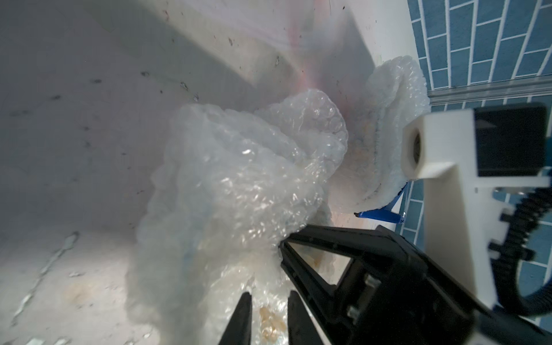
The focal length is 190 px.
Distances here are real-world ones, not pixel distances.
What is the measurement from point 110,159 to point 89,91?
3.1cm

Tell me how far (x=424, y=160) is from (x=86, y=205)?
0.169 m

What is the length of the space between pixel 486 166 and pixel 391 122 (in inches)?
5.28

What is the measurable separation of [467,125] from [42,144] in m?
0.190

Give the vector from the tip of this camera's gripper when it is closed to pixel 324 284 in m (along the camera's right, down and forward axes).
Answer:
(0.032, 0.007, 0.021)

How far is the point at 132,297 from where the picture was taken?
0.118m

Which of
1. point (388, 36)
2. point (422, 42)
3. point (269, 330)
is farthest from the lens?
point (422, 42)

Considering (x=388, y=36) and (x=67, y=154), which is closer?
(x=67, y=154)

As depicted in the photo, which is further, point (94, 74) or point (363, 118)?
point (363, 118)

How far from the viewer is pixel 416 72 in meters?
0.195

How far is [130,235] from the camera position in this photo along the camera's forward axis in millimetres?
113

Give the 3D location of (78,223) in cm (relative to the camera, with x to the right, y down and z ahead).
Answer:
(-9.7, 1.9, 9.7)

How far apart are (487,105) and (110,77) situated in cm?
86.5

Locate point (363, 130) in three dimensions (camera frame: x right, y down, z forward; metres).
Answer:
(0.102, -0.054, 0.213)

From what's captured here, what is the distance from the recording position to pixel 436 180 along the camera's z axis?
0.327ft

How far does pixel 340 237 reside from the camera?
11.6 centimetres

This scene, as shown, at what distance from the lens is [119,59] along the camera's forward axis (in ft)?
0.321

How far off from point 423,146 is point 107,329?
19.6cm

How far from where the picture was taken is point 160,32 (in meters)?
0.108

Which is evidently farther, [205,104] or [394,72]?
[394,72]

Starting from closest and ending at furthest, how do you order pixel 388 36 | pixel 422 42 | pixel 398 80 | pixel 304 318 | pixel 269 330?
pixel 304 318 → pixel 269 330 → pixel 398 80 → pixel 388 36 → pixel 422 42

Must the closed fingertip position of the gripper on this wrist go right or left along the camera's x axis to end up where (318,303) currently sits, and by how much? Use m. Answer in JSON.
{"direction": "right", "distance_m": 0.027}

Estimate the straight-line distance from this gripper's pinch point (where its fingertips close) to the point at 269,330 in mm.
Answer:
42

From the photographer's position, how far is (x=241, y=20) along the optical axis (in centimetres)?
13.9

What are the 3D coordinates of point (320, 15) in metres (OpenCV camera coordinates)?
(0.051, -0.160, 0.198)

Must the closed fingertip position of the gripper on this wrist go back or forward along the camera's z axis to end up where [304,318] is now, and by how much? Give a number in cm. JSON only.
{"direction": "back", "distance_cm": 2.2}

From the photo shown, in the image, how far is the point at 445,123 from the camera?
91 mm
